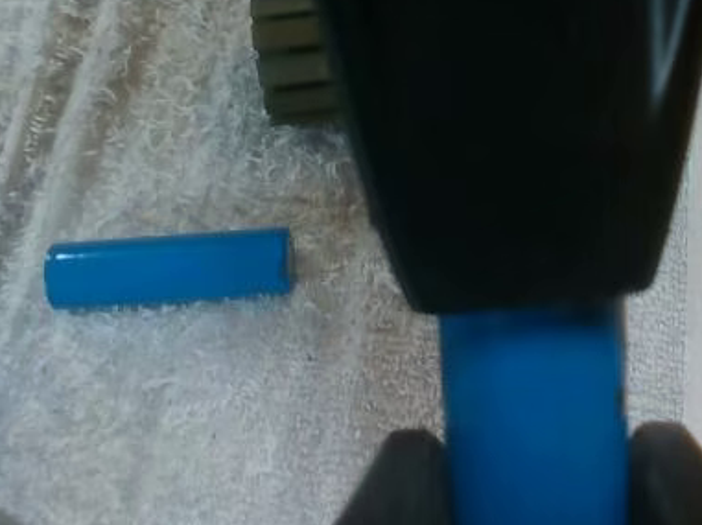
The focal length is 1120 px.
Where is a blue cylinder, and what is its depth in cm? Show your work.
Location: (531, 415)
Endpoints: (450, 457), (625, 448)
Size in pixels = sqrt((625 - 450)^2 + (457 - 448)^2) = 175 px
True size: about 1.4 cm
Distance = focal length * true size / size in pixels = 1120 * 1.4 / 175 = 9.0 cm
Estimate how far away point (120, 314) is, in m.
0.313
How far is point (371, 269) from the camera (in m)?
0.318
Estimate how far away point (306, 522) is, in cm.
28.8
